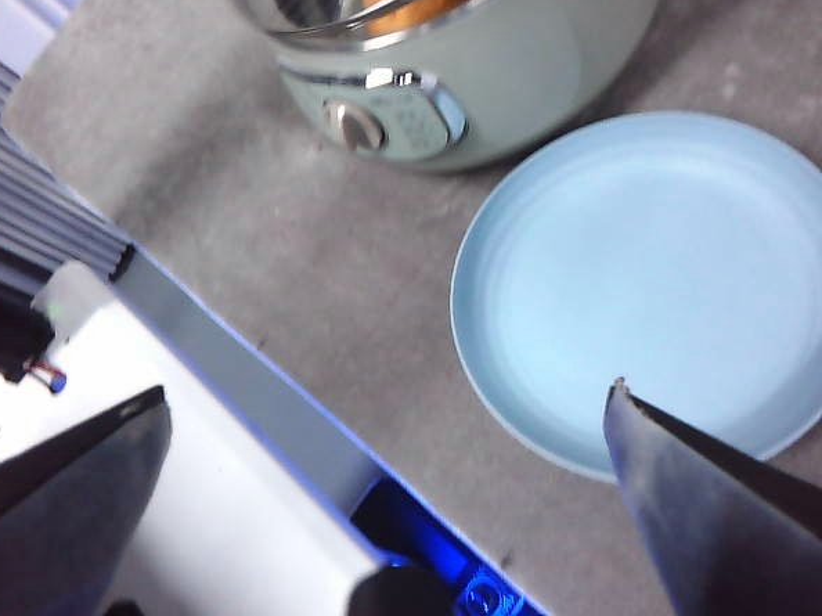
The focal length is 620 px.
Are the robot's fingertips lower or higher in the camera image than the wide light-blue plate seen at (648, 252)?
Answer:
In the camera image, the robot's fingertips appear lower than the wide light-blue plate seen at (648, 252).
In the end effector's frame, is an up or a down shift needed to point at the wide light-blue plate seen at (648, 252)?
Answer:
To aim directly at the wide light-blue plate seen at (648, 252), the end effector must shift, in its own frame, down.
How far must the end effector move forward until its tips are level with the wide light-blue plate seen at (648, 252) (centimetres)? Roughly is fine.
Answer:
Depth-wise, along the approach, the wide light-blue plate seen at (648, 252) lies in front of the fingers by 21 cm.
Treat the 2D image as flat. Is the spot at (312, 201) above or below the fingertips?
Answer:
In the 2D image, the spot at (312, 201) is above the fingertips.
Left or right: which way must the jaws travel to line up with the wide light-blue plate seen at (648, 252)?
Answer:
To center on the wide light-blue plate seen at (648, 252), the arm must translate right.
